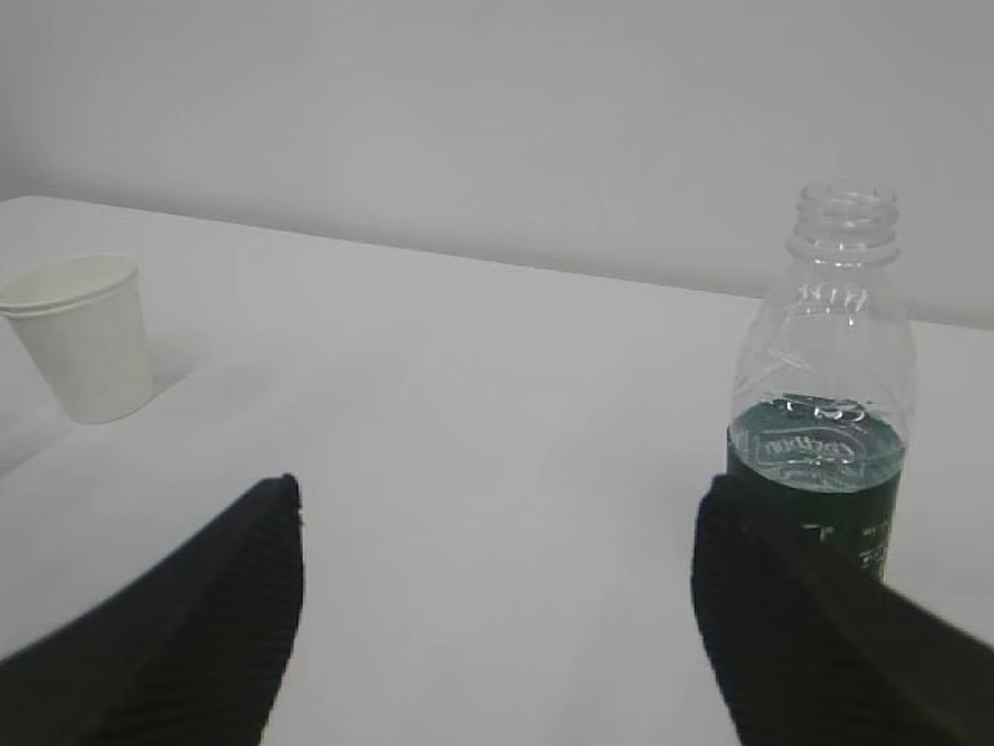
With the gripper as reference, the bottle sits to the right.
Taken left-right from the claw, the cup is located 8.7in to the left.
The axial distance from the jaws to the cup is 11.5in.
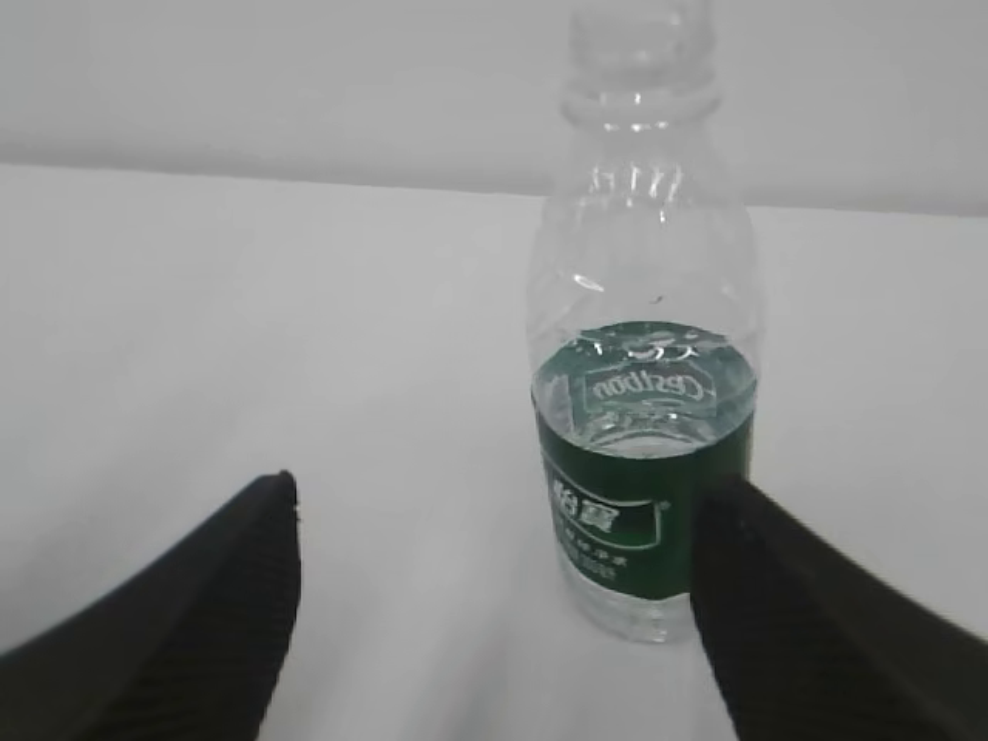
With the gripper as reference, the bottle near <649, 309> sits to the right.
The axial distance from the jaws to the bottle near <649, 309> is 2.2in.
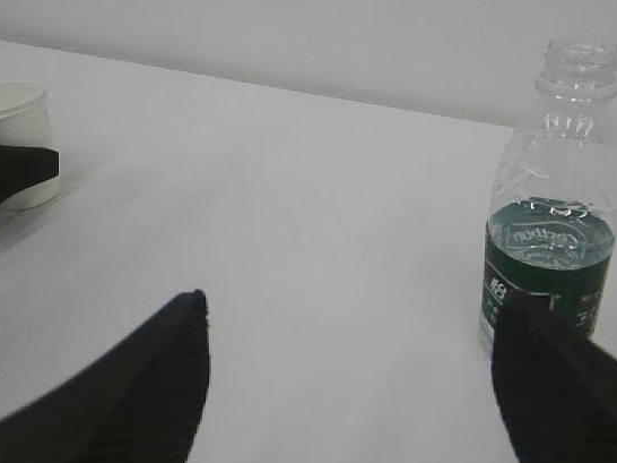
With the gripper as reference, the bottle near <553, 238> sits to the right.
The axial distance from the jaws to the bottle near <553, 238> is 4.4in.
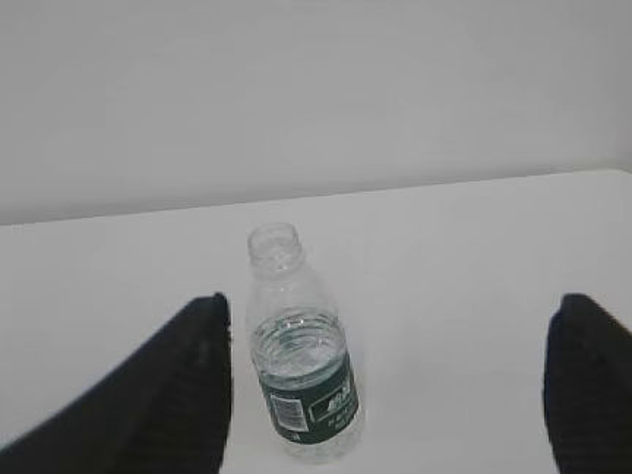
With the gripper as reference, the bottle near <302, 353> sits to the left.
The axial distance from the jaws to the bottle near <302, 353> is 9.8in.
